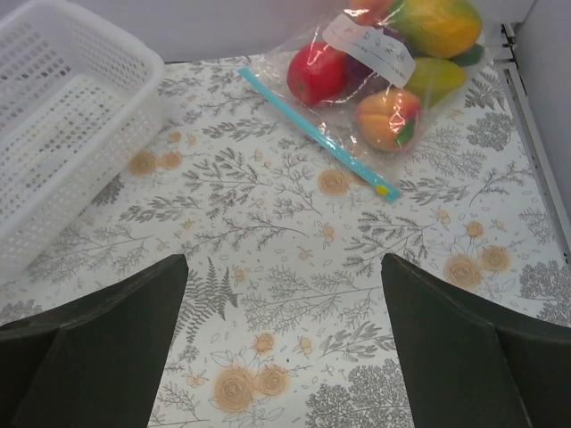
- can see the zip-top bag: yes
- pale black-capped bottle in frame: no
